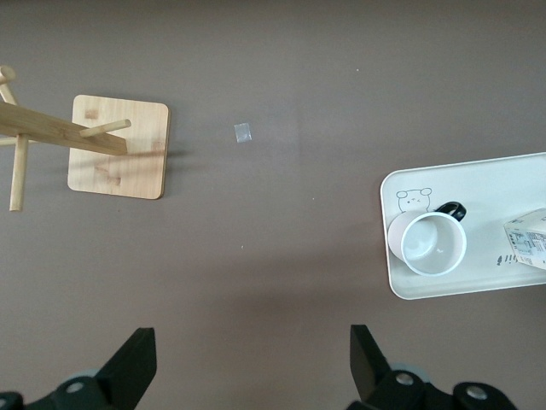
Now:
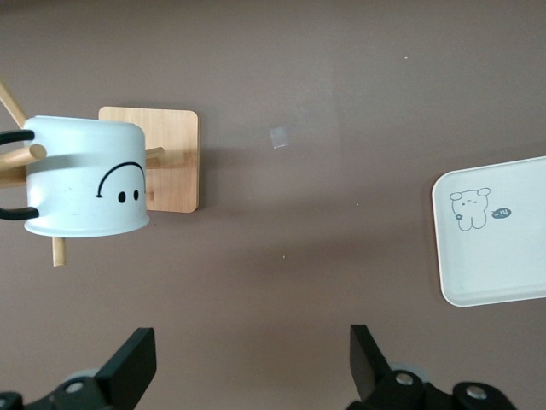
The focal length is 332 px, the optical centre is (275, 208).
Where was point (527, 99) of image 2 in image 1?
[460, 112]
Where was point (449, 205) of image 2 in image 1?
[395, 202]
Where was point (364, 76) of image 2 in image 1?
[321, 83]
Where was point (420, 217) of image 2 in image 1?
[370, 212]
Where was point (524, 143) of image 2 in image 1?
[459, 150]
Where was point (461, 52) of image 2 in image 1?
[405, 68]
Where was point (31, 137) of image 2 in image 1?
moved
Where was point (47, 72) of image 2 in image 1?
[26, 59]
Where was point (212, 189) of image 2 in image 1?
[177, 178]
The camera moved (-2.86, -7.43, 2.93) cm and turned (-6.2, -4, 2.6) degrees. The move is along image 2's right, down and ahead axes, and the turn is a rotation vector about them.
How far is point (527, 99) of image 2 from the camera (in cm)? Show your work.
Match in image 1: (460, 112)
Lens distortion: small
Corrected for the turn = (460, 112) rotated by (6.2, 4, -2.6) degrees = (494, 57)
Shift in y = 57 − 99 = -42 px
Pixels from centre = 57 − 208 = -151 px
Depth = (focal length × move down − pixels from centre × move ahead) ÷ shift = (332 × (-7.43) − (-151) × 2.93) ÷ (-42) = (-2466.76 − (-442.43)) ÷ (-42) = -2024.33 ÷ (-42) = 48.2 cm
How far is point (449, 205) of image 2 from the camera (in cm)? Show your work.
Match in image 1: (395, 202)
Lens distortion: small
Corrected for the turn = (395, 202) rotated by (6.2, 4, -2.6) degrees = (422, 159)
Shift in y = 159 − 205 = -46 px
Pixels from centre = 159 − 208 = -49 px
Depth = (focal length × move down − pixels from centre × move ahead) ÷ shift = (332 × (-7.43) − (-49) × 2.93) ÷ (-46) = (-2466.76 − (-143.57)) ÷ (-46) = -2323.19 ÷ (-46) = 50.5 cm
